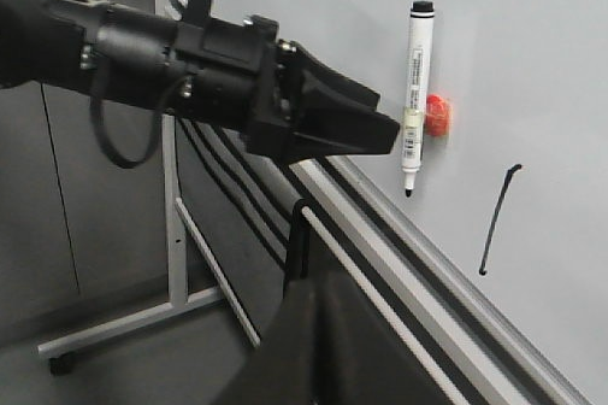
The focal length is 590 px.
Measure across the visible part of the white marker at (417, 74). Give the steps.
Physical size: about 14.6 cm
Endpoints: (409, 196), (423, 1)
Size in the image = sqrt((423 - 409)^2 + (196 - 1)^2) = 196 px
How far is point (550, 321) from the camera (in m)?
0.360
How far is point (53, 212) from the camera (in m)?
1.076
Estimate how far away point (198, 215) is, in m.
0.984
